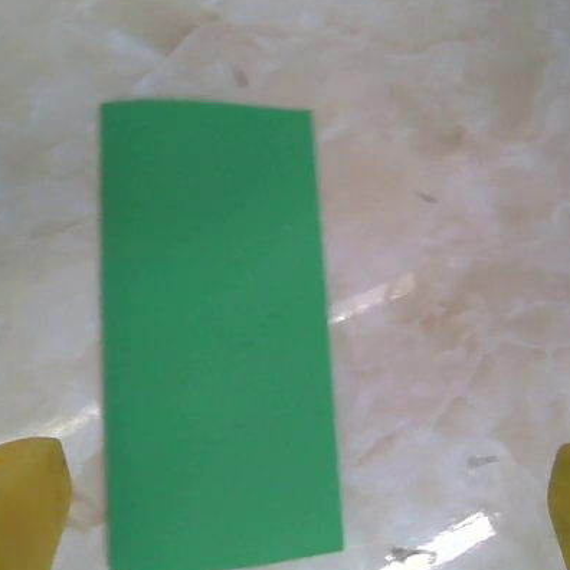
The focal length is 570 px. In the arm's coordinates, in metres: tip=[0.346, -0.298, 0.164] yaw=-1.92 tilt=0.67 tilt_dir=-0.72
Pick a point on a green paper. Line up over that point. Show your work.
Green paper: at (220, 412)
Where the gripper would land: (210, 398)
Offset right in the image: about 0.005 m
Offset up in the image: about -0.006 m
Image right, in the arm's axes = (cos(yaw), sin(yaw)) = (cos(-1.92), sin(-1.92)) = (-0.342, -0.940)
Image up, in the arm's axes = (-sin(yaw), cos(yaw)) = (0.940, -0.342)
Move = offset right * image right + offset up * image up = 0.005 * (-0.342, -0.940) + (-0.006) * (0.940, -0.342) = (-0.007, -0.003) m
Goal = tip + move = (0.346, -0.298) + (-0.007, -0.003) = (0.339, -0.301) m
Distance to move = sqrt((-0.007)^2 + (-0.003)^2) = 0.008 m
Already lined up (within 0.02 m)? 0.008 < 0.02, so yes
